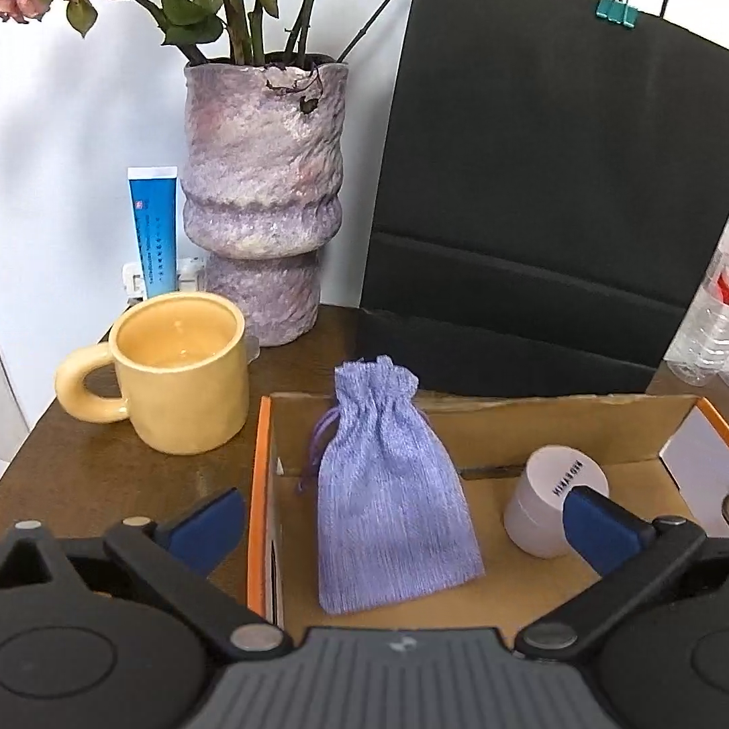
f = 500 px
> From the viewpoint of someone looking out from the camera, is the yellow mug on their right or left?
left
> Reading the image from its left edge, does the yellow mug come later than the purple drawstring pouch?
no
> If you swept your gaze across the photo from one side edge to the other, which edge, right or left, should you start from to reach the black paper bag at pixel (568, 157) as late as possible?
left
